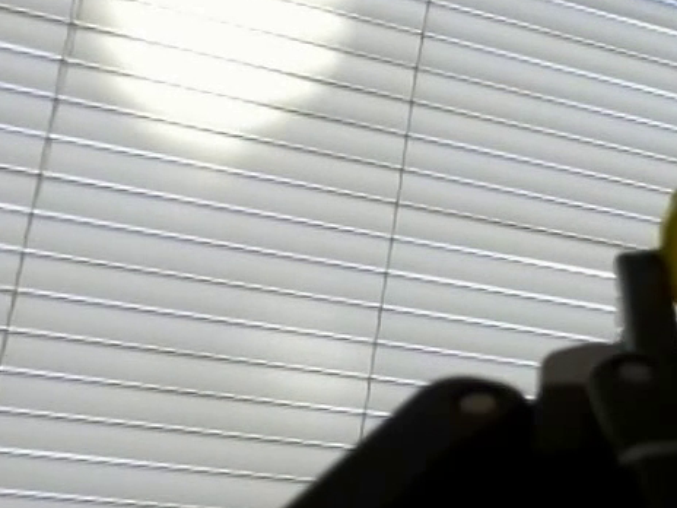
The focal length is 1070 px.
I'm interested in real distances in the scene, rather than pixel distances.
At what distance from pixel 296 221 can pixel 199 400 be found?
0.112m

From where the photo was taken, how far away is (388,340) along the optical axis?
0.645 metres

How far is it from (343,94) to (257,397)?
0.180 m

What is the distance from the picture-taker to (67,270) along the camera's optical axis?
24.37 inches

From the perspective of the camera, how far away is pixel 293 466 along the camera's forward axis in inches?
25.19

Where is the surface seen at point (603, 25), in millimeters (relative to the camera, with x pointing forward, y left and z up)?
(657, -166, 145)

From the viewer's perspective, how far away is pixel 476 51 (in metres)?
0.646

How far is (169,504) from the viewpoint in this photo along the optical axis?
2.069ft

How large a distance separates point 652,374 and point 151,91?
0.529 metres

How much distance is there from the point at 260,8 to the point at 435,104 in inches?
4.49

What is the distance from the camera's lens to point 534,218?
2.148 ft

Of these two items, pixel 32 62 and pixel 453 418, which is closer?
pixel 453 418

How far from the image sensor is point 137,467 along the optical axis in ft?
2.060

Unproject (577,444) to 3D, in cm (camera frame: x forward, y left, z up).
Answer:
(11.8, -2.6, -2.1)

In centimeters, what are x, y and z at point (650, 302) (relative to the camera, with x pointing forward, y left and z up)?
(14.0, -4.2, -0.7)

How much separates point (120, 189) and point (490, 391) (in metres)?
0.521

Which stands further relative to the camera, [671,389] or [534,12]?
[534,12]

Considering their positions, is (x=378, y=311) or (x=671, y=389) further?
(x=378, y=311)

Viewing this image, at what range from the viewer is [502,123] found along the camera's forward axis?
2.130 ft

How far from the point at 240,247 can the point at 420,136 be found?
0.122 meters

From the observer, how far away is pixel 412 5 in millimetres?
638
